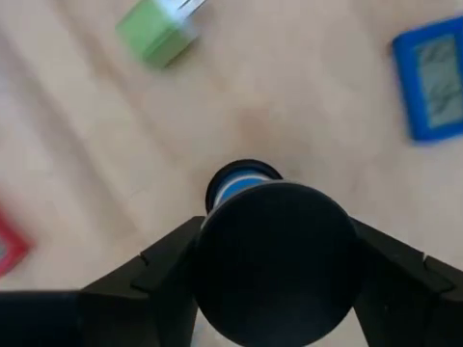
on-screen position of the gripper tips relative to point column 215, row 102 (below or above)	Below.
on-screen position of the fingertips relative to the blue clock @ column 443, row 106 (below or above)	Below.
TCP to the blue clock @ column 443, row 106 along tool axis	7.9 centimeters.
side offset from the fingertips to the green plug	5.5 centimeters left.
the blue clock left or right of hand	Right.
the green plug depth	16.7 centimeters.
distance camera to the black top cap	8.4 centimeters.
